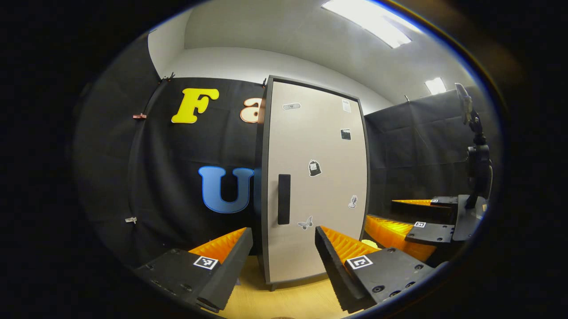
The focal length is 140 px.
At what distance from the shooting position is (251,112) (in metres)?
0.91

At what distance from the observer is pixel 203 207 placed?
2.213 feet

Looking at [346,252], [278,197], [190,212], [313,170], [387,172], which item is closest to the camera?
[346,252]

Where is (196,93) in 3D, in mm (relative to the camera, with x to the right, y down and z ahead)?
(-623, -549, 769)

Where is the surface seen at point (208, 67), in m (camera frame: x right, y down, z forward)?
(-0.681, -0.966, 0.881)

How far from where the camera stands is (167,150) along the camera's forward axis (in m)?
0.65

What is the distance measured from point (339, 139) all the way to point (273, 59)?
143.1cm

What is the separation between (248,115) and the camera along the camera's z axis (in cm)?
89.9

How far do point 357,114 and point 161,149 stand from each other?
106.6cm

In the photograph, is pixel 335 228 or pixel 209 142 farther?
pixel 209 142

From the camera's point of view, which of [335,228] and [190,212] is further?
[190,212]

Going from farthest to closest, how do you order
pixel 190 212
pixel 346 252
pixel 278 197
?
pixel 190 212, pixel 278 197, pixel 346 252

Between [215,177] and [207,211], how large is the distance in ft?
0.75

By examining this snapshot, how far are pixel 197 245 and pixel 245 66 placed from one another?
1686mm

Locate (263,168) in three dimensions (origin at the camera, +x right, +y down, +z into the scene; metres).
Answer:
(-0.052, 0.023, 0.377)

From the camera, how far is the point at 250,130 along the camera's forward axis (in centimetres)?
87.9

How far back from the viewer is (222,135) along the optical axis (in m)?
0.80

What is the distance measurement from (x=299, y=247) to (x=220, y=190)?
556 mm

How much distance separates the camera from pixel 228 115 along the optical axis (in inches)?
33.18

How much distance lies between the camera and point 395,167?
0.98 m

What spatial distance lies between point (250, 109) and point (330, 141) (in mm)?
703

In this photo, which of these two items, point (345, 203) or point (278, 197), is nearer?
point (278, 197)

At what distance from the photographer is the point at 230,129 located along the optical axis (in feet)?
2.72
